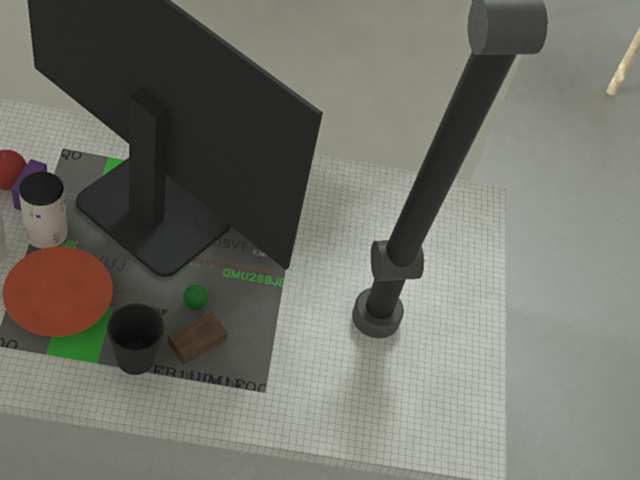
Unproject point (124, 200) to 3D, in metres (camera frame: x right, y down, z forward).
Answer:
(-0.322, -0.065, 1.722)

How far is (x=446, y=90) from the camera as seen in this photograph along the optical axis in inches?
81.62

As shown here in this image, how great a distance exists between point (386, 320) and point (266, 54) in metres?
0.674

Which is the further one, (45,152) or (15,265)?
(45,152)

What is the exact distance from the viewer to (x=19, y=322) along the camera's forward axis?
1.558m

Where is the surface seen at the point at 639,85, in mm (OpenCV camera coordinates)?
(969, -469, 3176)

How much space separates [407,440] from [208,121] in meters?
0.553

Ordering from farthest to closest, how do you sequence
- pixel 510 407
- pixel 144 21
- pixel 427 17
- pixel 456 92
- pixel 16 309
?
1. pixel 510 407
2. pixel 427 17
3. pixel 16 309
4. pixel 144 21
5. pixel 456 92

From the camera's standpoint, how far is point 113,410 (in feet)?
4.969

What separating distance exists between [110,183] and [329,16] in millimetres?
533

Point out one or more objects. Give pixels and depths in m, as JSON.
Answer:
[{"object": "block", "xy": [197, 338], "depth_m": 1.575}, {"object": "cup", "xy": [135, 335], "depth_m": 1.567}]

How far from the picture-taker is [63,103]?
2.222 meters

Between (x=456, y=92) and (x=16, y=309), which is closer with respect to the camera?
(x=456, y=92)

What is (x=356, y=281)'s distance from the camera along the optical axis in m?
1.708

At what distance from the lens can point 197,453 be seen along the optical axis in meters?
2.281

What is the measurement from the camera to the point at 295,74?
208.2 centimetres

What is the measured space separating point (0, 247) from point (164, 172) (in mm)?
276

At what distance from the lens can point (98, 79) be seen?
1582 mm
